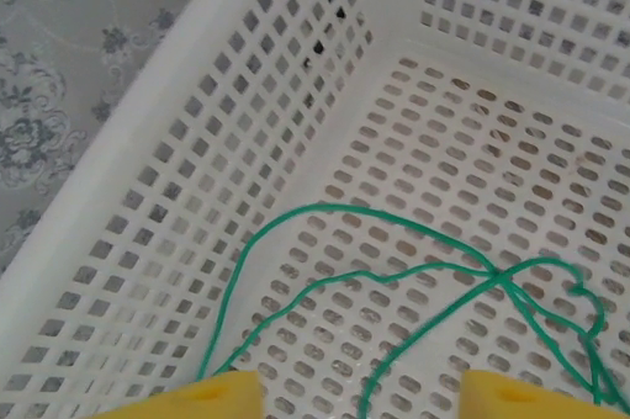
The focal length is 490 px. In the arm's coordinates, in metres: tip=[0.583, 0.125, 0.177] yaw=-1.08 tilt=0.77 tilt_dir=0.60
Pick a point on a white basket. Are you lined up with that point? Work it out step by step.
White basket: pixel (517, 85)
Spot straight below the gripper: (391, 382)
Gap right in the image ≈ 0.070 m
Gap up in the image ≈ 0.151 m
Image right, in the arm's axes = (cos(yaw), sin(yaw)) = (cos(-1.08), sin(-1.08)) = (0.471, -0.882)
Image up, in the arm's axes = (-sin(yaw), cos(yaw)) = (0.882, 0.471)
Move = gap right × image right + gap up × image up = 0.070 × (0.471, -0.882) + 0.151 × (0.882, 0.471) = (0.166, 0.009) m
Goal = tip + move = (0.583, 0.125) + (0.166, 0.009) = (0.749, 0.134) m
Distance to move = √(0.166² + 0.009²) = 0.166 m
Lined up (within 0.02 m)? 0.166 ≥ 0.02, so no
